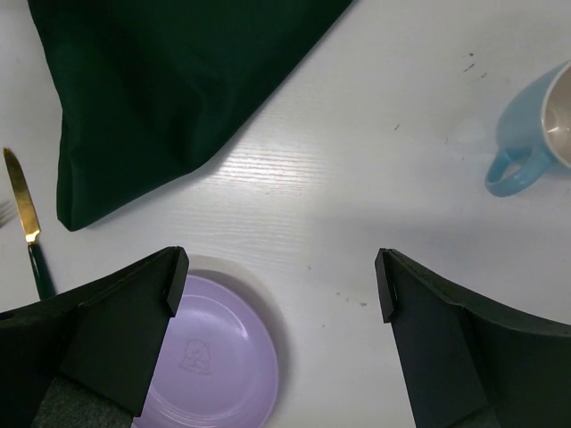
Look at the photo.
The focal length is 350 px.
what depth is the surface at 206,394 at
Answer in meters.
That's 0.389m.
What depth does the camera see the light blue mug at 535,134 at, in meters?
Somewhere near 0.223m.
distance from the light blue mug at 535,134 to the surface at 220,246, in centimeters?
Approximately 28.9cm.
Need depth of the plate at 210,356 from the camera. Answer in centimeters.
Maybe 38.3cm.
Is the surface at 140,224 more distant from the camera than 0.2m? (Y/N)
Y
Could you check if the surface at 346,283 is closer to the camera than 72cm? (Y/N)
Y
